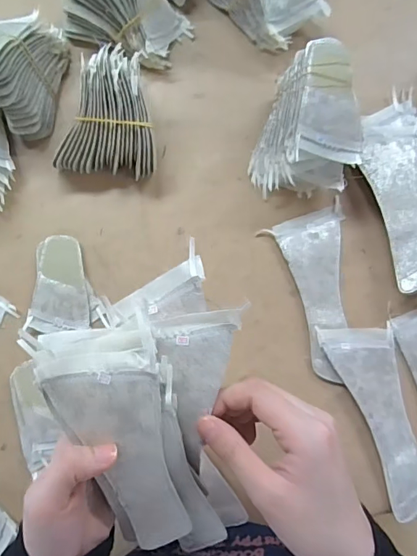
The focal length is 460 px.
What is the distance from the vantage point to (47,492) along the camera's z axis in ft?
0.794

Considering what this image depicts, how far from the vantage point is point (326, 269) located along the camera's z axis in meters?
0.437

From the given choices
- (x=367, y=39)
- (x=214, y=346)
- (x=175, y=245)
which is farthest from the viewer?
(x=367, y=39)

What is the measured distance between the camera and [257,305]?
0.433 metres

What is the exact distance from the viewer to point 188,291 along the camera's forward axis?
0.923 ft

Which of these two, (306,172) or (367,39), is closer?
(306,172)

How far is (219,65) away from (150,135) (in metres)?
0.123

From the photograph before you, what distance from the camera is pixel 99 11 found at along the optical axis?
0.426 m

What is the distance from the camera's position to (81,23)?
441 mm

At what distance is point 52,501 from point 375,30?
515mm

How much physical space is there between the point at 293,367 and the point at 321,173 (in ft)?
0.579

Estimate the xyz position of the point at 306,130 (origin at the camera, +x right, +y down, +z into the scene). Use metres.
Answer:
(0.080, -0.122, 0.393)

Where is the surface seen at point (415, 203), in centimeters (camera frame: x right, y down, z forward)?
(18.1, -6.6, 43.0)

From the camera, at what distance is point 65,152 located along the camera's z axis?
0.407 meters

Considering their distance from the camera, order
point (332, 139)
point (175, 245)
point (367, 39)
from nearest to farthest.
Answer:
point (332, 139)
point (175, 245)
point (367, 39)

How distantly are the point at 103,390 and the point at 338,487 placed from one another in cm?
14.3

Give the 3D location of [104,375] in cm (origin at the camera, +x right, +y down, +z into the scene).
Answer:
(-5.9, 5.5, 25.1)

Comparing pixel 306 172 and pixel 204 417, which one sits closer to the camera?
pixel 204 417

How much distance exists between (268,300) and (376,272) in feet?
0.335

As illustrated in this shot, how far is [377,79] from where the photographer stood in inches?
18.86

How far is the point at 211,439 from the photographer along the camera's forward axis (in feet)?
0.892

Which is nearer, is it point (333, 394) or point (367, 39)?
point (333, 394)

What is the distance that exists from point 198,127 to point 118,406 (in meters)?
0.303
